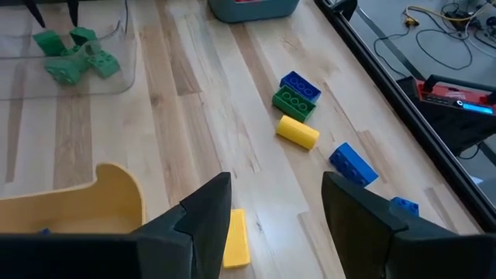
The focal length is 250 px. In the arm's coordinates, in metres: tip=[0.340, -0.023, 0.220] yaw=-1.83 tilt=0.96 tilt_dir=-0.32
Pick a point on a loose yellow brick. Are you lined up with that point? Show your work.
Loose yellow brick: at (235, 237)
Going straight down, the gripper lands at: (244, 259)
Error right in the picture ~ -0.009 m
Error up in the picture ~ 0.022 m
Picture right, in the arm's axes = (cos(yaw), sin(yaw)) = (cos(-1.83), sin(-1.83)) = (-0.256, -0.967)
Picture up, in the arm's axes = (-sin(yaw), cos(yaw)) = (0.967, -0.256)
Move = error right * picture right + error up * picture up = -0.009 * (-0.256, -0.967) + 0.022 * (0.967, -0.256) = (0.024, 0.003) m
Target = tip + move = (0.340, -0.023) + (0.024, 0.003) = (0.364, -0.020) m
Distance to move = sqrt(0.024**2 + 0.003**2) = 0.024 m
Lined up (within 0.02 m)? 0.024 >= 0.02, so no
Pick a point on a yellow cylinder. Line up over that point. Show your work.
Yellow cylinder: at (298, 132)
Going straight down, the gripper lands at: (244, 259)
Error right in the picture ~ 0.077 m
Error up in the picture ~ 0.173 m
Picture right, in the arm's axes = (cos(yaw), sin(yaw)) = (cos(-1.83), sin(-1.83)) = (-0.256, -0.967)
Picture up, in the arm's axes = (-sin(yaw), cos(yaw)) = (0.967, -0.256)
Move = error right * picture right + error up * picture up = 0.077 * (-0.256, -0.967) + 0.173 * (0.967, -0.256) = (0.148, -0.119) m
Target = tip + move = (0.340, -0.023) + (0.148, -0.119) = (0.488, -0.142) m
Distance to move = sqrt(0.148**2 + (-0.119)**2) = 0.190 m
Lined up before moving (within 0.02 m)? 0.190 >= 0.02, so no
